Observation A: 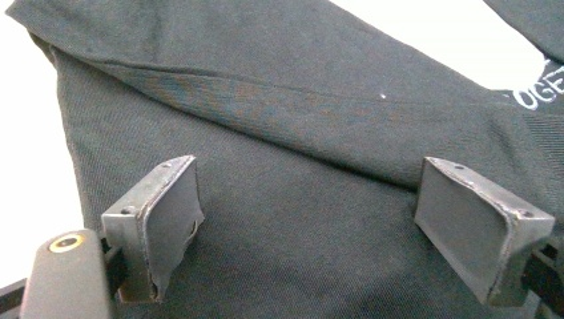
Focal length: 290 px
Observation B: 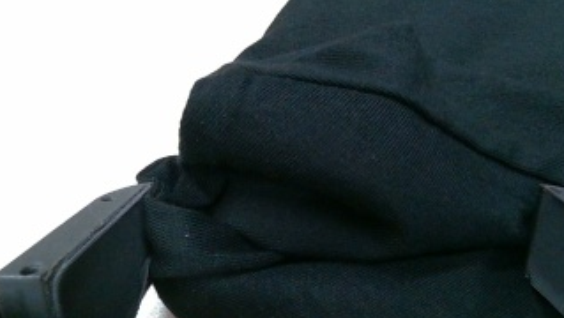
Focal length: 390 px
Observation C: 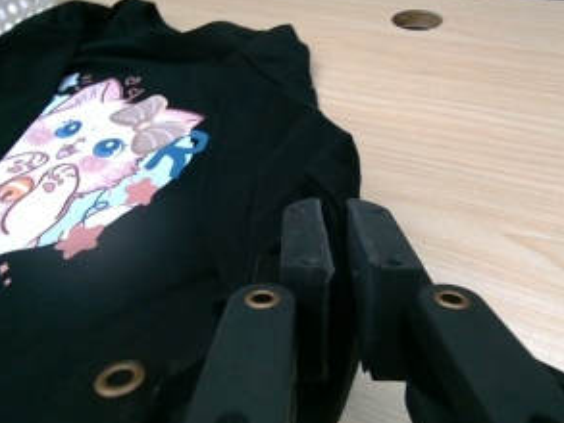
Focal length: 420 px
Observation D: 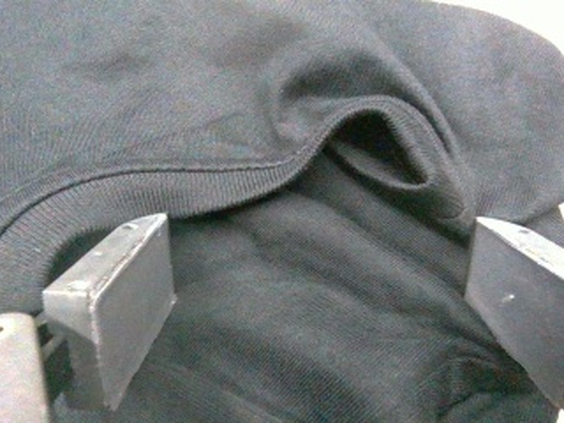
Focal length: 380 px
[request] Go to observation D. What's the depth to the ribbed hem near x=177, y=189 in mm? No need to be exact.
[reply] 108
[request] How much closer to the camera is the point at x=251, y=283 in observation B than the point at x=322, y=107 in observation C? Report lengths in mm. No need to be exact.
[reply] 231
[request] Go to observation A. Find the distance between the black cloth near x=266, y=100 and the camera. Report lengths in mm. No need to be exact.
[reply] 143
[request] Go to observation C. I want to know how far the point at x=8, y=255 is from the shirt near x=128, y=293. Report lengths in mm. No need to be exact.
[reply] 82
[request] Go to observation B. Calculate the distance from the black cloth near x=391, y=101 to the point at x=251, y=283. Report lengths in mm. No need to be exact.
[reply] 53
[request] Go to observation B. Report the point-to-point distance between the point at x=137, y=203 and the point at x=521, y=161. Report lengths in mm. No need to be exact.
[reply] 90
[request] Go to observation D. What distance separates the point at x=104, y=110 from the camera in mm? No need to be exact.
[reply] 142
